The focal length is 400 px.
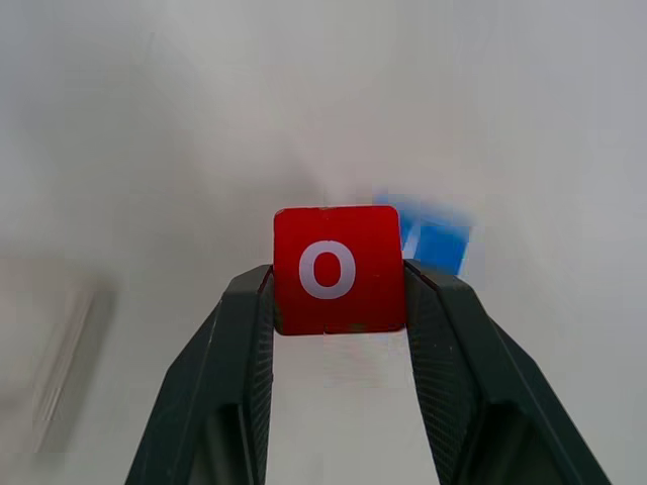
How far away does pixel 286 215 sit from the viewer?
0.337 feet

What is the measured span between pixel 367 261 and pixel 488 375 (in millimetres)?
42

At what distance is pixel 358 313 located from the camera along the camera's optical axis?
9.4 centimetres

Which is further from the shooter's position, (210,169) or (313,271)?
(210,169)

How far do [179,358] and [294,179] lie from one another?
0.10 meters

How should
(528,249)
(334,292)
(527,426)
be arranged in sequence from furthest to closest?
1. (528,249)
2. (334,292)
3. (527,426)

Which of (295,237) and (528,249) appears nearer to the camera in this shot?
(295,237)

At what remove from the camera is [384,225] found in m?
0.10

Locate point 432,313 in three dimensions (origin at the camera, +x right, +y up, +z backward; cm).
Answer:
(2.2, -1.4, -7.7)

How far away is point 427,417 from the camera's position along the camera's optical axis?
0.08m

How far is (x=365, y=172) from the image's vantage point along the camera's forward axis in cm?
15.6

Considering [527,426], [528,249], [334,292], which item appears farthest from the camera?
[528,249]

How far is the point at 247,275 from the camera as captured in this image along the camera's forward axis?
9.3cm

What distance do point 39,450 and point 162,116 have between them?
0.401 feet

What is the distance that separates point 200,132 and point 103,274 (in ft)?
0.21

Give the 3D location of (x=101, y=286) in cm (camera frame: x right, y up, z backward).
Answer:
(-7.6, -1.6, -14.0)

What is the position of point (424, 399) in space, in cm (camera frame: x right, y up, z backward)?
(2.2, -3.3, -8.3)

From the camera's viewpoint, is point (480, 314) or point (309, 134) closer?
point (480, 314)

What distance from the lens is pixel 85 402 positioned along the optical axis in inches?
4.99

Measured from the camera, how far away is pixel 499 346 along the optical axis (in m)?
0.07

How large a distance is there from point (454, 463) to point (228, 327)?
4.5cm

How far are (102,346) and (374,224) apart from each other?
10.1 cm

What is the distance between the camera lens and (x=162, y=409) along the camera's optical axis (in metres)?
0.06
